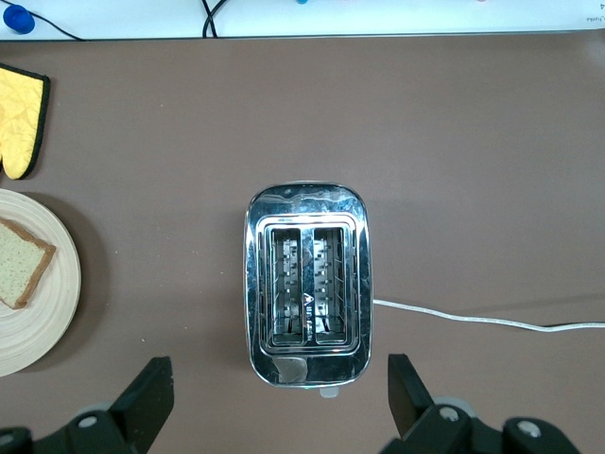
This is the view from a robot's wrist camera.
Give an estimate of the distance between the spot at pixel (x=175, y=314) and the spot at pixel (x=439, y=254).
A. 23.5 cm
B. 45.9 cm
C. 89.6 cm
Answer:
B
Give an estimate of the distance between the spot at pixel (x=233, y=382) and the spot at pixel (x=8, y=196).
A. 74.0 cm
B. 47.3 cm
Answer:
B
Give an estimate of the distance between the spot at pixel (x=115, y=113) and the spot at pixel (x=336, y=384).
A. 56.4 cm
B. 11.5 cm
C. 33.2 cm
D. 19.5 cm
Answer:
A
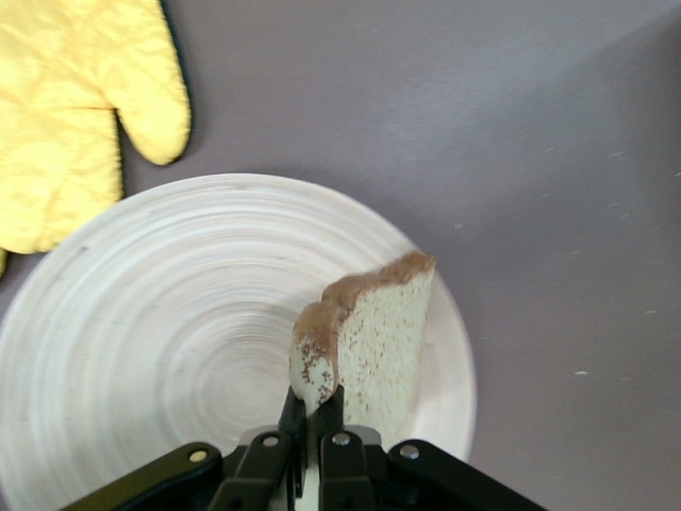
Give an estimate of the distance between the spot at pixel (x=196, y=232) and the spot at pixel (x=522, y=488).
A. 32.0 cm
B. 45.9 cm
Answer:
A
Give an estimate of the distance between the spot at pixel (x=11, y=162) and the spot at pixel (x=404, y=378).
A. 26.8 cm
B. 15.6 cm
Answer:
A
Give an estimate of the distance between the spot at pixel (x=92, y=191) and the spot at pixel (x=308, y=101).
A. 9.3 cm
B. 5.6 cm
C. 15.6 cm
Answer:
C
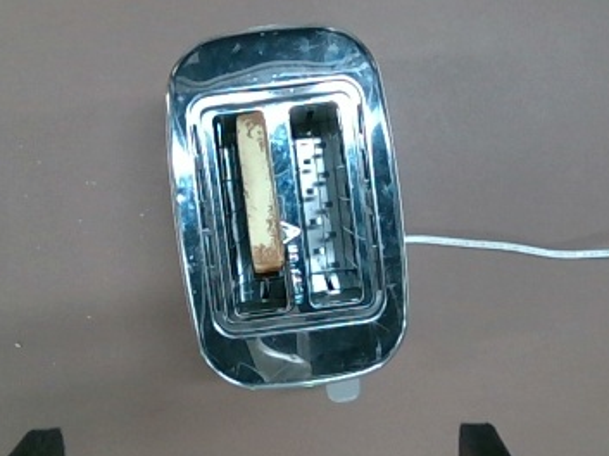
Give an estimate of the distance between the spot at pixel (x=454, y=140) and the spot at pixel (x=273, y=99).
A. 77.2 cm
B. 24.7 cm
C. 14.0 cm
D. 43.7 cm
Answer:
B
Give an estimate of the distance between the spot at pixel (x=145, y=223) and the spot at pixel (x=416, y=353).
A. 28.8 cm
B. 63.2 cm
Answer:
A
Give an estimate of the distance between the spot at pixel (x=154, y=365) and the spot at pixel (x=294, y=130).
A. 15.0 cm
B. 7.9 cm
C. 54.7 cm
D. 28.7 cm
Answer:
D
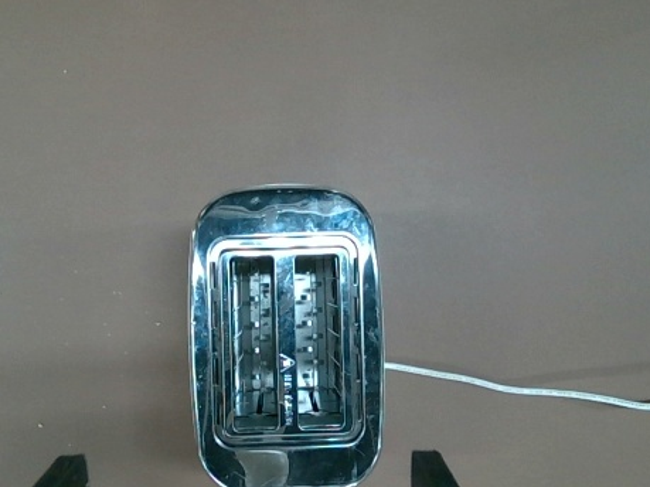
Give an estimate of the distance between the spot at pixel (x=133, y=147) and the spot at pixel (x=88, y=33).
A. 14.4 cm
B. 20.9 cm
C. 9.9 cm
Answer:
A
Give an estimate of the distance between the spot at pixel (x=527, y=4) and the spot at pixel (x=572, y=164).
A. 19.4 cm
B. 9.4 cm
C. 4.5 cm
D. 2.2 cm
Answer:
A
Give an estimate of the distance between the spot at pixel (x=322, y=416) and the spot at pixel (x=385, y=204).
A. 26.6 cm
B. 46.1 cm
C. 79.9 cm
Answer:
A
